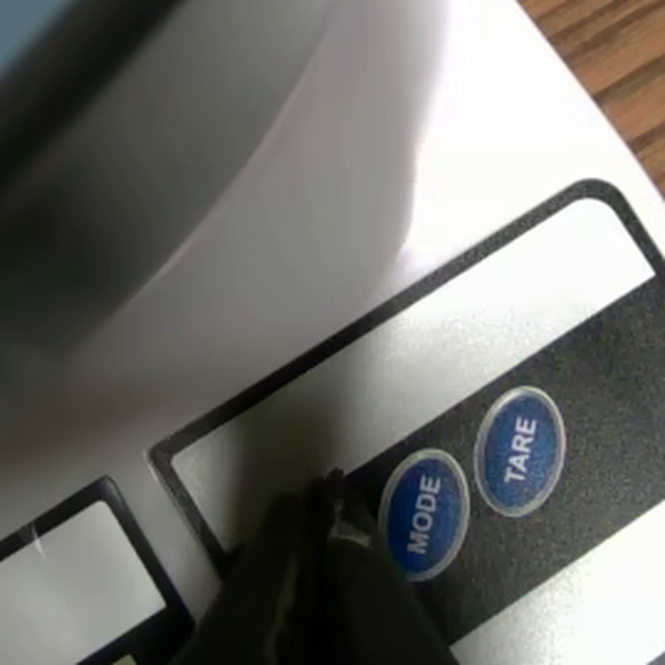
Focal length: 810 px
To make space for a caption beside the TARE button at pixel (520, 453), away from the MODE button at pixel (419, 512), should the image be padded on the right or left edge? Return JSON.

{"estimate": "right"}

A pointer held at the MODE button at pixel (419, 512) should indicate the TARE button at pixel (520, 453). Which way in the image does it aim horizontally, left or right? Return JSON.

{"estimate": "right"}

